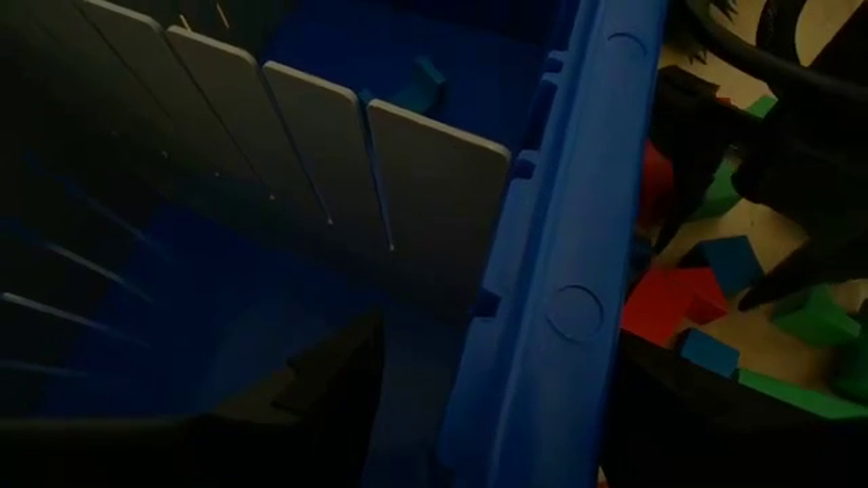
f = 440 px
Does the blue block at (707, 351) appear on the right-hand side relative to the gripper? Answer yes or no. yes
How far off is the blue block at (707, 351) from whoever took this picture? Give it in centimeters. Answer in a sentence. Its depth is about 25.1 centimeters.
State the up/down offset of the blue block at (707, 351) from the gripper's pointing line in the gripper's own frame. Give it in centimeters. Tell me briefly. About 8.7 centimeters down.
